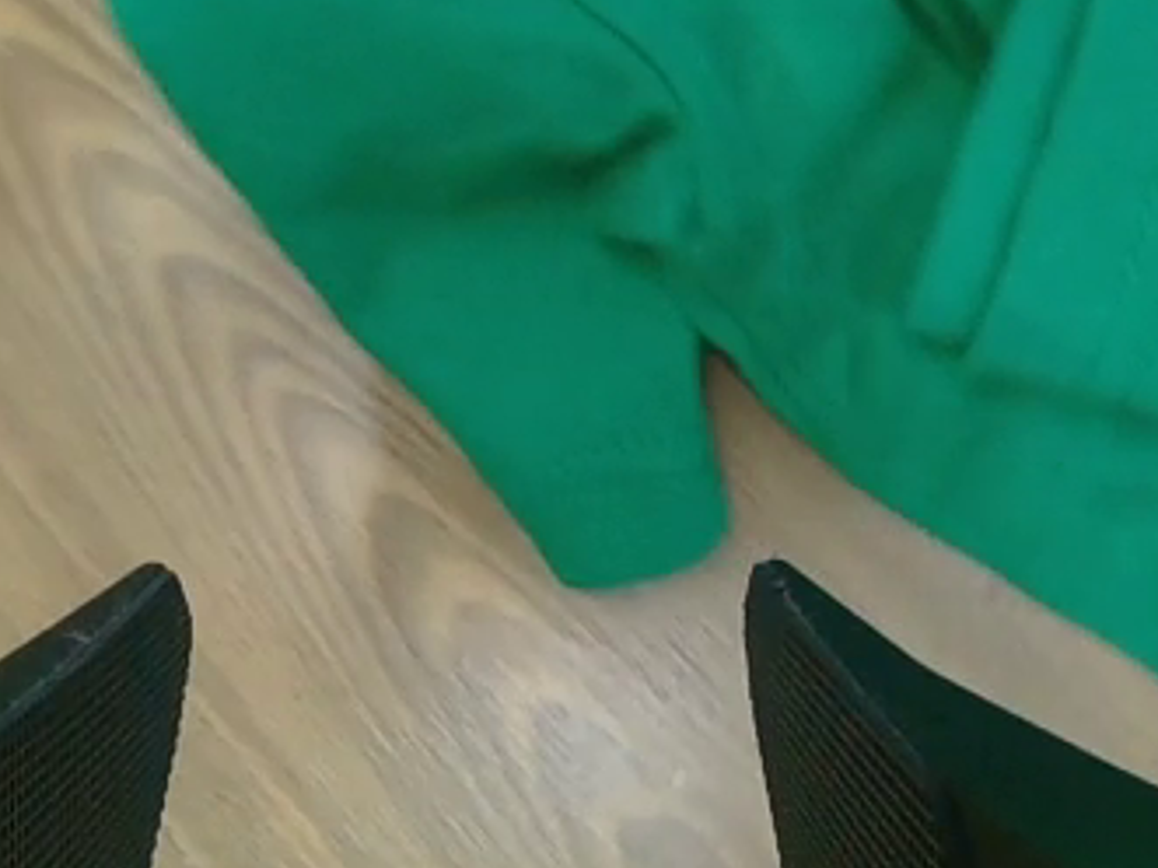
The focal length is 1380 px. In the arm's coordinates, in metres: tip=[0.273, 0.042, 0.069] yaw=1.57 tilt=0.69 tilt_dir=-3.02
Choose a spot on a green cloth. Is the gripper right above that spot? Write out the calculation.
Green cloth: pixel (1030, 5)
Spot straight below the gripper: (506, 489)
Error right in the image ≈ 0.066 m
Error up in the image ≈ 0.064 m
Image right, in the arm's axes = (cos(yaw), sin(yaw)) = (cos(1.57), sin(1.57)) = (0.001, 1.000)
Image up, in the arm's axes = (-sin(yaw), cos(yaw)) = (-1.000, 0.001)
Move = error right * image right + error up * image up = 0.066 * (0.001, 1.000) + 0.064 * (-1.000, 0.001) = (-0.064, 0.066) m
Goal = tip + move = (0.273, 0.042) + (-0.064, 0.066) = (0.209, 0.108) m
Distance to move = sqrt((-0.064)^2 + 0.066^2) = 0.092 m
Lined up (within 0.02 m)? 0.092 >= 0.02, so no
